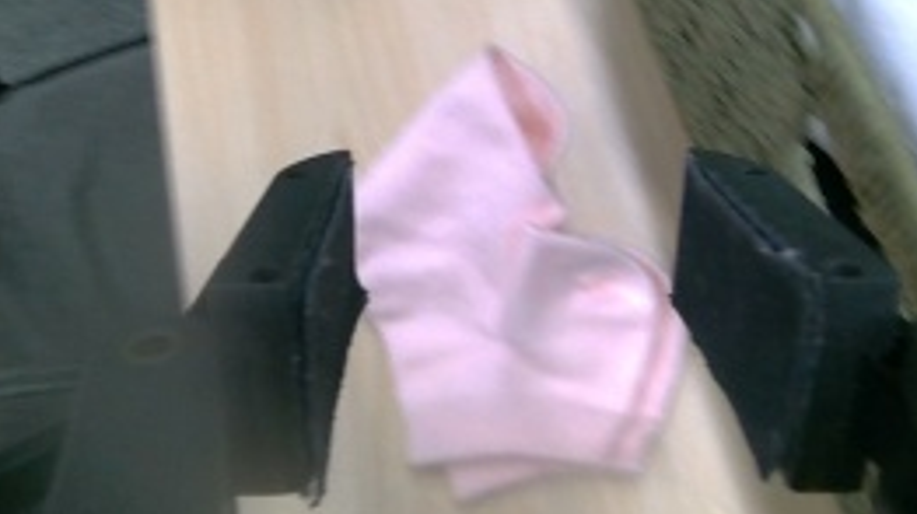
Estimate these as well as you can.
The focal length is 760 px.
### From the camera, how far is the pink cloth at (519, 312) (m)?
0.26

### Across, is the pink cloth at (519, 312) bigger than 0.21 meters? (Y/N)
N

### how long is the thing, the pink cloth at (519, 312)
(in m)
0.14

